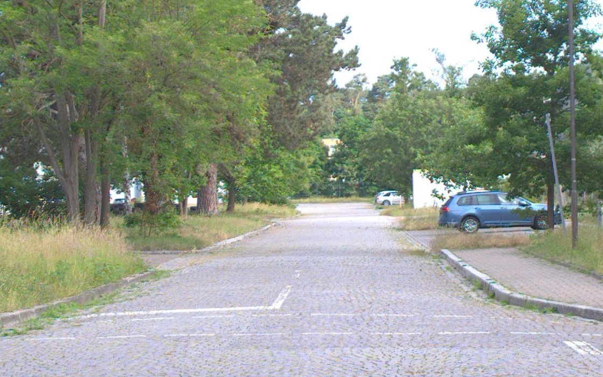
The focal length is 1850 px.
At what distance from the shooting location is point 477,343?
1782 cm

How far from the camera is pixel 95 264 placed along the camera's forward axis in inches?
1217

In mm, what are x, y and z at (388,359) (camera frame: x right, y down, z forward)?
(760, 1488, 16219)

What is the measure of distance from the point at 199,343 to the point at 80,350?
3.97ft

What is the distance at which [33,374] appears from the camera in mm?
15447

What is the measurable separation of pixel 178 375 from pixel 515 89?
98.2ft

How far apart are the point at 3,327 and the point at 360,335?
13.2 feet

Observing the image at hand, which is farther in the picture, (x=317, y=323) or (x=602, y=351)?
(x=317, y=323)

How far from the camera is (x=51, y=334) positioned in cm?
2046

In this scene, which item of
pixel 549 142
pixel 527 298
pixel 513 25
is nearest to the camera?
pixel 527 298

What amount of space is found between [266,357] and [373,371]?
1.52 m

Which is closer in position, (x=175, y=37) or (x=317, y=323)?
(x=317, y=323)

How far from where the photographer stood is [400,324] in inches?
814

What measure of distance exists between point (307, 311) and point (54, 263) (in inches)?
245

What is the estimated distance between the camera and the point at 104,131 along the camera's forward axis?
51321 millimetres

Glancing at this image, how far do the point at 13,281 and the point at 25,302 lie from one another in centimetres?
111

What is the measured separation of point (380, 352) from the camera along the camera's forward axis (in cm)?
1680

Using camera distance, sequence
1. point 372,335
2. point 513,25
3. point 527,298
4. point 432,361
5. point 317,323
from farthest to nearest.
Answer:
point 513,25
point 527,298
point 317,323
point 372,335
point 432,361

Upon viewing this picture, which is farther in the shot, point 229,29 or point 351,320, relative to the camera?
point 229,29

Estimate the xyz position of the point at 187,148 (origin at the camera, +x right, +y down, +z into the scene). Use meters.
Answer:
(-3.03, -1.04, 49.01)

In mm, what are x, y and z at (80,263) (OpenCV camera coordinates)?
(-3408, 1154, 28438)

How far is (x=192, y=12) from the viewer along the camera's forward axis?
48.3 metres

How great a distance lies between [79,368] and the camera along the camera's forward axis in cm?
1580
